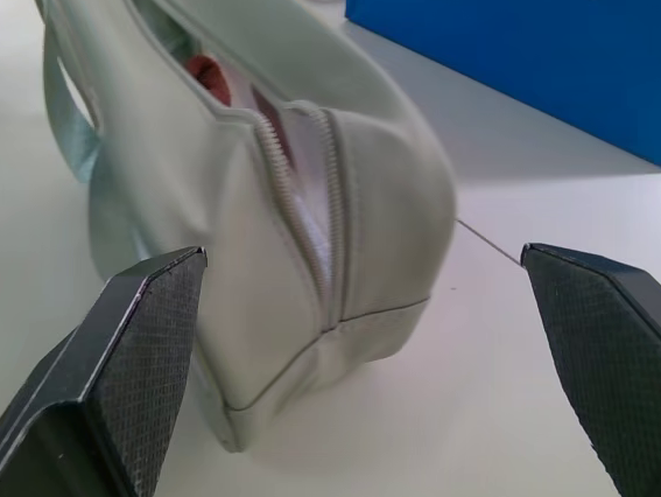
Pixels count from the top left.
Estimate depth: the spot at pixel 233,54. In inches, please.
6.2in.
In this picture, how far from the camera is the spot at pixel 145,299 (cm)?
7.1cm.
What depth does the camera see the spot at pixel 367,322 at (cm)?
14.9cm.
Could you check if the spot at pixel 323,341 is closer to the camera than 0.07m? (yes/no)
No.
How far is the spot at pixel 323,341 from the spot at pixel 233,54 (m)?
0.102m.
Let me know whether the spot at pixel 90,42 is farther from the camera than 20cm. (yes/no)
No.
